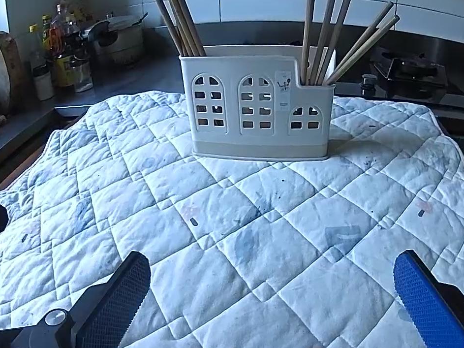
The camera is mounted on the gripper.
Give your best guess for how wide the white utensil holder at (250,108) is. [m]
0.19 m, roughly.
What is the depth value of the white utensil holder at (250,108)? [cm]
Its depth is about 38 cm.
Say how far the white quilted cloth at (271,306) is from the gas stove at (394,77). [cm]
They're about 76 cm apart.
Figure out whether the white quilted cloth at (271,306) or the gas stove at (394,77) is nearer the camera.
The white quilted cloth is nearer the lens.
